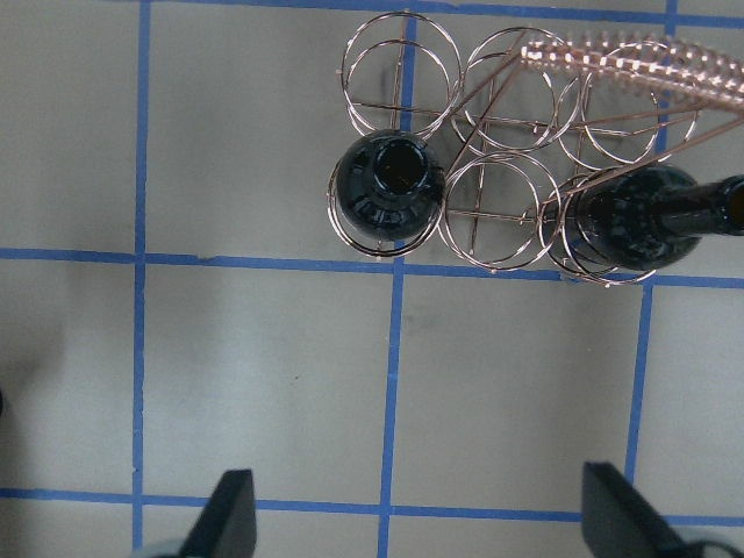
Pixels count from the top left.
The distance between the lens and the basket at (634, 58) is 182 mm.
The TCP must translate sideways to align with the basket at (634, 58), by 76 mm to the right.
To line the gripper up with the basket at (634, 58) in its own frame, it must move 131 mm up.
